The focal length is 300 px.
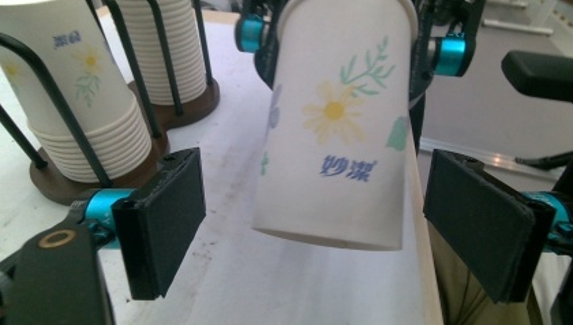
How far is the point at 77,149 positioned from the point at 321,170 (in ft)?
0.638

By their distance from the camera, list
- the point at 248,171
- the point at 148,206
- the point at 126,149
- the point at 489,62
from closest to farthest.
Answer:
1. the point at 148,206
2. the point at 126,149
3. the point at 248,171
4. the point at 489,62

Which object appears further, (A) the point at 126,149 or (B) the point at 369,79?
(A) the point at 126,149

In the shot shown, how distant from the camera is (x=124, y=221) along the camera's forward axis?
0.222ft

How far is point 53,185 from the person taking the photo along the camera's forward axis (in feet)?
0.750

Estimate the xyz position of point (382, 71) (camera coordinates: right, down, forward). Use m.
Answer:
(0.031, -0.030, 0.097)

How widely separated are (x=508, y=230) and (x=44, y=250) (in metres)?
0.102

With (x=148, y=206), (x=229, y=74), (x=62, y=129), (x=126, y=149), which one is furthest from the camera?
(x=229, y=74)

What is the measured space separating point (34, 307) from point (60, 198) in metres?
0.219

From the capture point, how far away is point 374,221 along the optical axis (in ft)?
0.294

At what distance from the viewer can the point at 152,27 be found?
25.2 cm

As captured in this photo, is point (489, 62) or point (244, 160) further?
point (489, 62)

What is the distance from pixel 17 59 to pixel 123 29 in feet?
0.219

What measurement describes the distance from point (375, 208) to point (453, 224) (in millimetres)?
24

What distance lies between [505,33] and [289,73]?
3027 mm

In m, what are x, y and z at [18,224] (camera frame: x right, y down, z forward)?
(-0.194, 0.045, 0.214)

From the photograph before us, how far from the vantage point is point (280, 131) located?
99mm

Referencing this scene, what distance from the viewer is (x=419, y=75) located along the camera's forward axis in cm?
12.8

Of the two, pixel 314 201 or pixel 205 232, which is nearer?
pixel 314 201

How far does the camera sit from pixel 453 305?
0.934ft

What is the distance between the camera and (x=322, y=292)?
7.36 inches

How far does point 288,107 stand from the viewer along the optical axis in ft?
0.326

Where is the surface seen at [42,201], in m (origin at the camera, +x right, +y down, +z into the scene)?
(-0.190, 0.030, 0.230)
